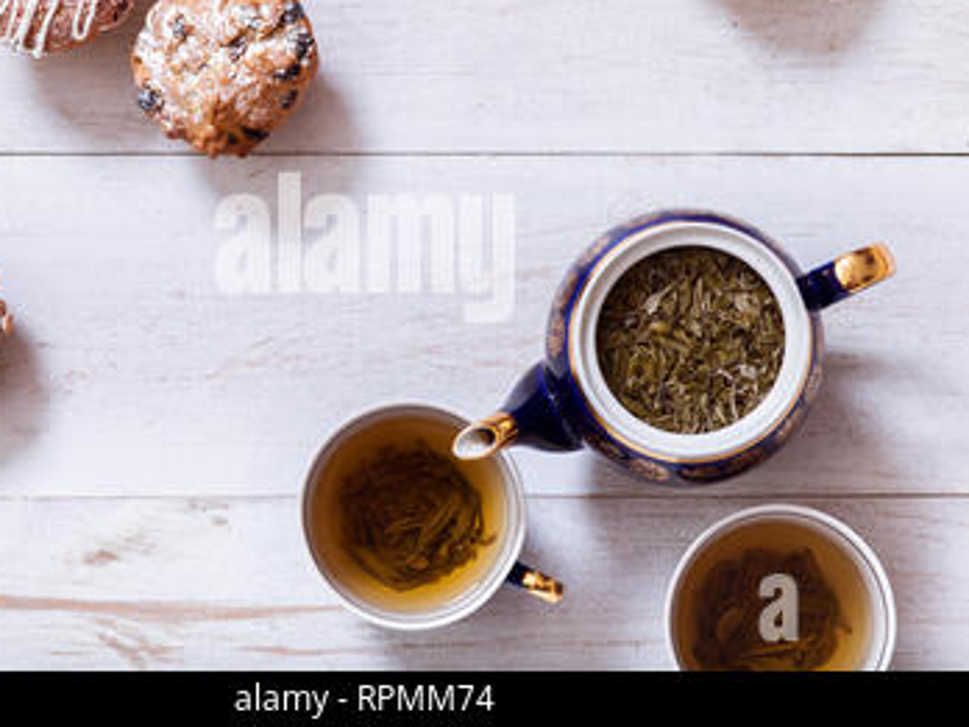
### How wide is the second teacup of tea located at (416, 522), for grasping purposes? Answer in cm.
8

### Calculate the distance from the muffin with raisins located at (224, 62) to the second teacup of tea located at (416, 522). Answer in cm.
19

